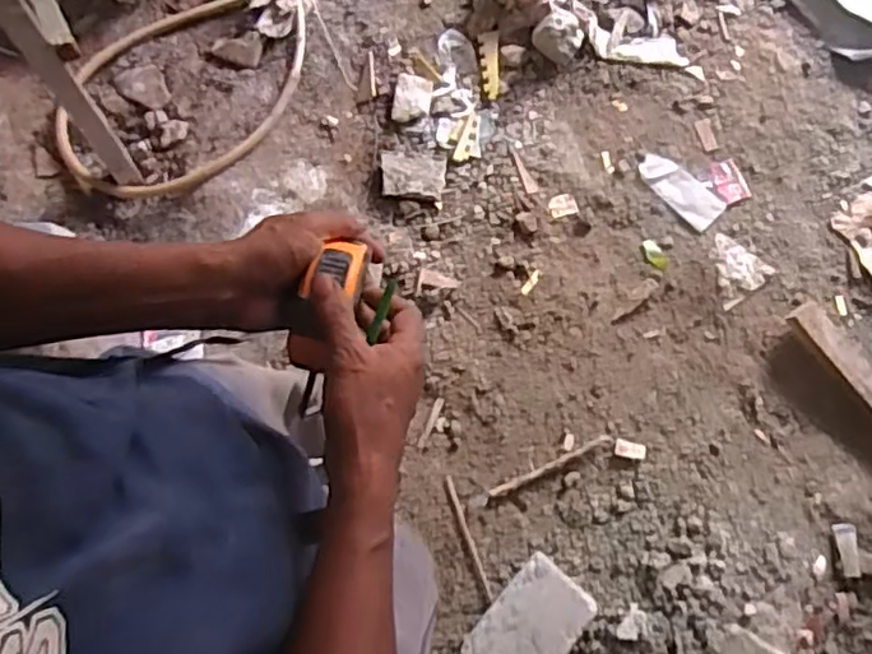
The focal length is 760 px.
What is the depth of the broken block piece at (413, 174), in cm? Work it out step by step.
Edges: (379, 176), (446, 176)
Real size ≈ 13.2 cm
Size in the image = 446 − 379 = 67 px
Distance from the camera = focal length × real size / size in the image = 760 × 13.2 / 67 = 149.7 cm
